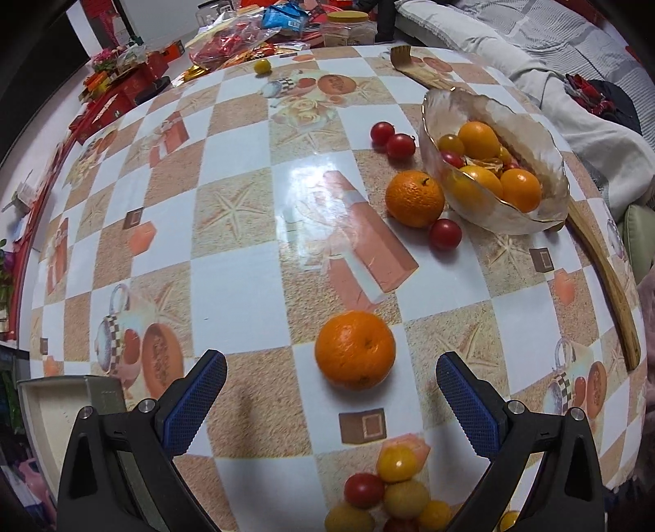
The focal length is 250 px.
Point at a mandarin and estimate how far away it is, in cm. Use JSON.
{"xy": [355, 344], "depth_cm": 10.5}
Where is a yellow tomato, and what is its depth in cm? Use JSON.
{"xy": [396, 462], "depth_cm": 9.9}
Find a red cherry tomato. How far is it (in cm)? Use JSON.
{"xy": [364, 488], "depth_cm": 9.5}
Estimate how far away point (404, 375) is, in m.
0.128
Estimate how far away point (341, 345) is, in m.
0.105
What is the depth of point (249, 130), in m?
0.193
